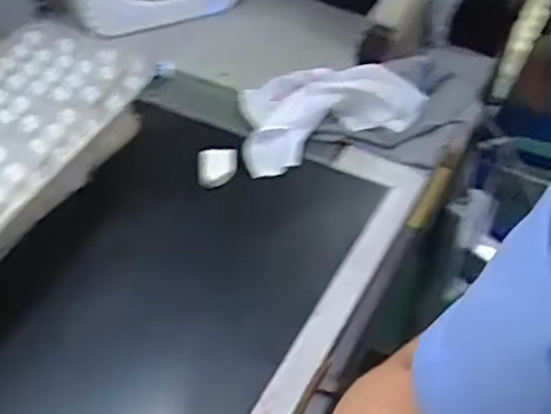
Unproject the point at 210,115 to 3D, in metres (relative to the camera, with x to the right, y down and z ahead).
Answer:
(-0.065, -0.092, 0.709)

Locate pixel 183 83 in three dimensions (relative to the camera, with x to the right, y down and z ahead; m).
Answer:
(-0.100, -0.134, 0.765)

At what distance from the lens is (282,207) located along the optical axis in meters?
0.63

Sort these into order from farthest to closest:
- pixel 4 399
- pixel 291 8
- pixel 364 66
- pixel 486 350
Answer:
1. pixel 291 8
2. pixel 364 66
3. pixel 4 399
4. pixel 486 350

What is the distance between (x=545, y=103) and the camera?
1.55m

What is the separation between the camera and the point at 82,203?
0.56 m

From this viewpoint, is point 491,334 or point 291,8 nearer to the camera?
point 491,334

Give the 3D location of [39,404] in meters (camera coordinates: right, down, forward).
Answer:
(-0.173, 0.144, 0.514)

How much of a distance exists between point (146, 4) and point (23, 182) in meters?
0.43

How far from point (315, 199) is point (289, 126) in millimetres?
80

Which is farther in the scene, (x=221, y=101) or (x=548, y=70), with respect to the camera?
(x=548, y=70)

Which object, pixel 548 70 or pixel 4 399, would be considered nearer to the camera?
pixel 4 399

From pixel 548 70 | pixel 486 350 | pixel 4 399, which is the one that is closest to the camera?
pixel 486 350

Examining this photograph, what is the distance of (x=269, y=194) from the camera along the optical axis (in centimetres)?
63.0

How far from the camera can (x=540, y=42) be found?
1.48 m

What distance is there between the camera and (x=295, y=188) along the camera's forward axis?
638mm

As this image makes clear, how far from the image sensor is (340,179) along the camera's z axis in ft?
2.13

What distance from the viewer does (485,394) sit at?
1.053ft

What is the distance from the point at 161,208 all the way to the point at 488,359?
13.71 inches

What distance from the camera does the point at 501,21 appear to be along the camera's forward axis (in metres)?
0.86

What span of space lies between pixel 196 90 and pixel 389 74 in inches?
8.18

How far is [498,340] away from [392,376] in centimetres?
9.2

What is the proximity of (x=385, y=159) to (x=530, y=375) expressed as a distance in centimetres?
38.7
